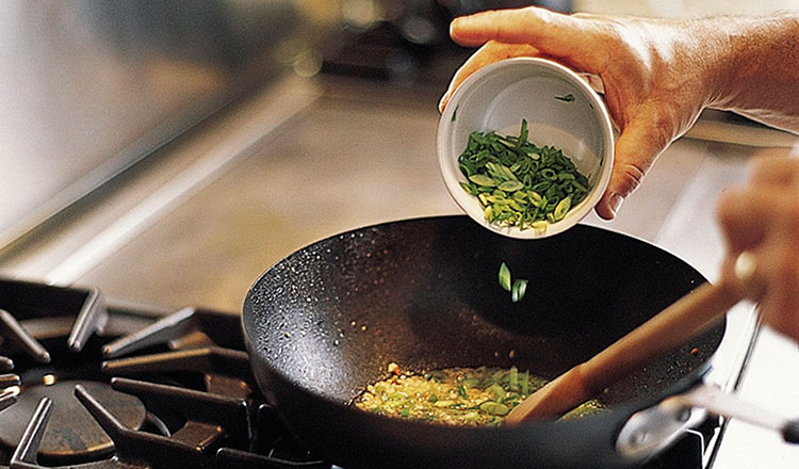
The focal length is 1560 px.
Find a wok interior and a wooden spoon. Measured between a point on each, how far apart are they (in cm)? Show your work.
Wok interior: at (466, 306), depth ≈ 103.3 cm
Wooden spoon: at (630, 352), depth ≈ 84.2 cm
Offset in the image plane ≈ 8.2 cm
Depth offset = 103.3 − 84.2 = 19.1 cm
Straight-line distance = √(offset in the image plane² + depth offset²) = √(8.2² + 19.1²) = 20.8 cm
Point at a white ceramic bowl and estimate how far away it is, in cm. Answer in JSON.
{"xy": [543, 124], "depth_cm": 98.6}
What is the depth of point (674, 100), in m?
0.974
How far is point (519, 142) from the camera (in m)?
0.986
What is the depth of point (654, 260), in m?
0.960
